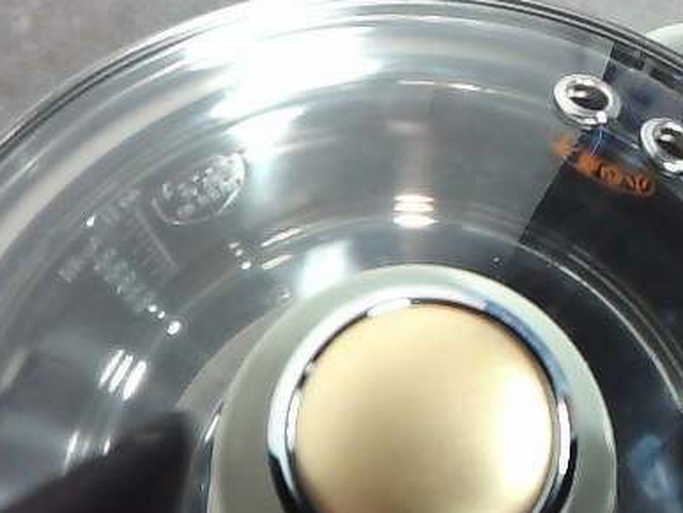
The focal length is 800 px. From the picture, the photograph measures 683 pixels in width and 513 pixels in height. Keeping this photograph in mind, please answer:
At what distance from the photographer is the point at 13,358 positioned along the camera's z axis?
0.660 feet

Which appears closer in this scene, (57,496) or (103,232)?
(57,496)

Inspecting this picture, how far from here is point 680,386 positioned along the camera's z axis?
20.3 centimetres

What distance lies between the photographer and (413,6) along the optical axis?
212 mm

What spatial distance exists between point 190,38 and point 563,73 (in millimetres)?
94

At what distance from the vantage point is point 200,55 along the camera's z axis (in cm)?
20.6

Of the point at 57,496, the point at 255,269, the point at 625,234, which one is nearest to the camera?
the point at 57,496

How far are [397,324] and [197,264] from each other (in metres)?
0.107

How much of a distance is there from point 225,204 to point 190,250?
0.61 inches

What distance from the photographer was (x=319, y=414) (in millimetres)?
120

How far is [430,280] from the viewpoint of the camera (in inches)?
5.14

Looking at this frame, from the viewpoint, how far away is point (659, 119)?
0.195m

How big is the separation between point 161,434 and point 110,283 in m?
0.097

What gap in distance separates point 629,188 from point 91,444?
153mm

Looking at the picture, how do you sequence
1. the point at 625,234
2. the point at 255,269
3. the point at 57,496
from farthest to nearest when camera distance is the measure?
the point at 255,269 → the point at 625,234 → the point at 57,496

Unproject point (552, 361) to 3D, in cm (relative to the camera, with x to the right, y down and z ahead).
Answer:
(3.4, 1.7, 12.5)

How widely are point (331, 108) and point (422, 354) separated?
0.347 ft

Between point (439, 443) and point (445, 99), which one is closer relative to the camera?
point (439, 443)

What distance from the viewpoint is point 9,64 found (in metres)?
0.380

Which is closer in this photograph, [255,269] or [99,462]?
[99,462]

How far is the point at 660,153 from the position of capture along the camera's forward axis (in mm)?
193

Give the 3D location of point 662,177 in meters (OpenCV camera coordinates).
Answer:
(0.080, -0.020, 0.194)

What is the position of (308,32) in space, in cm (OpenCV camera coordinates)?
(-0.8, -5.7, 20.9)
